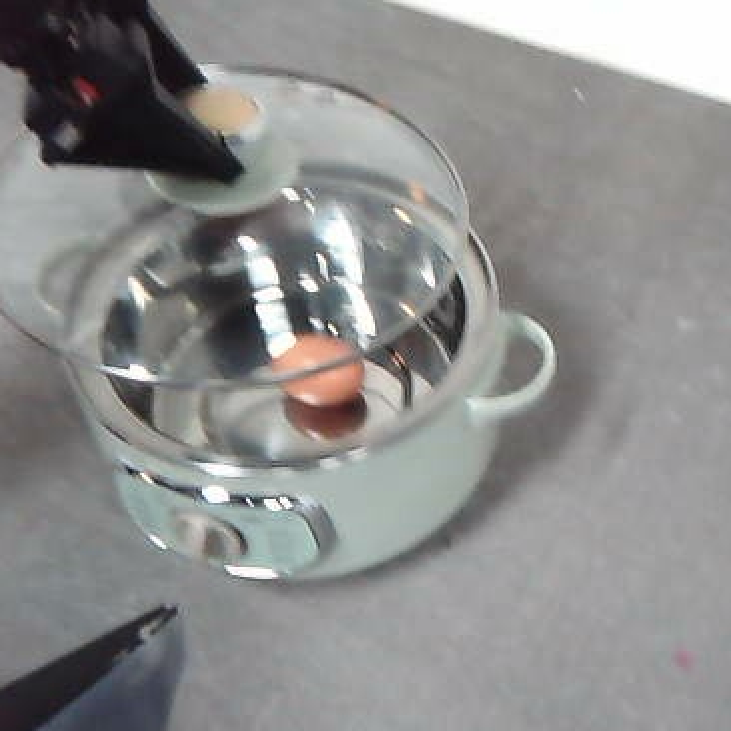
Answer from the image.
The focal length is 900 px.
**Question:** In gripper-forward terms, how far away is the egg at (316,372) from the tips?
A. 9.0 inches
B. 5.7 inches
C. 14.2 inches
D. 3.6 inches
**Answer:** C

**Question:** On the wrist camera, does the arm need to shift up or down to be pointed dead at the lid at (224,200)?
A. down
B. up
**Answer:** B

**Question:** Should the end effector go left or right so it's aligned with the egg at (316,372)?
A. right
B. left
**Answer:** B

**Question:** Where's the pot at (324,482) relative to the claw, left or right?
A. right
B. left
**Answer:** B

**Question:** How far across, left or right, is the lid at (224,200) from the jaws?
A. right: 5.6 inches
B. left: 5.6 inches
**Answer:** B

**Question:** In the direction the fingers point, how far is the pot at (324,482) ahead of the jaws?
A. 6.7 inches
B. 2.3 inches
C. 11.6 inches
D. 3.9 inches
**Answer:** C

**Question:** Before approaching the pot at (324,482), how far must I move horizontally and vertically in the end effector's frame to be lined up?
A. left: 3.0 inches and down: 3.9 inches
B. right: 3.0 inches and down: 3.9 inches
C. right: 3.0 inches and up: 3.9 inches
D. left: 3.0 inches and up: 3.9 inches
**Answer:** A

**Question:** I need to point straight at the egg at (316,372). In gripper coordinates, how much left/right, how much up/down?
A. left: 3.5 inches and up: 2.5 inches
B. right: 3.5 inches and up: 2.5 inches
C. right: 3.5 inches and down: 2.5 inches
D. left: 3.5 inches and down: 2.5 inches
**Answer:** D

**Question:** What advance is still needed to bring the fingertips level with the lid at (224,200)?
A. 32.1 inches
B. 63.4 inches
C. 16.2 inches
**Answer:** C

